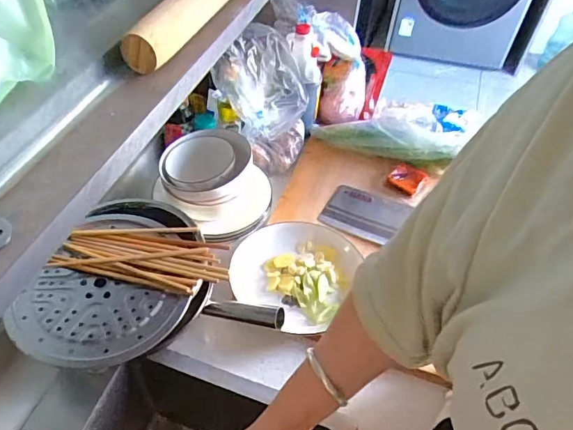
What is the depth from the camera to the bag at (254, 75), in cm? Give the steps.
Edge pixels: (251, 23), (301, 127)
True span parallel to the image plane ~ 19.6 cm
Span in pixels = sqrt((301 - 251)**2 + (127 - 23)**2) = 115 px
Focal length ~ 460 px
Distance = focal length * true span / span in pixels = 460 * 19.6 / 115 = 78.4 cm
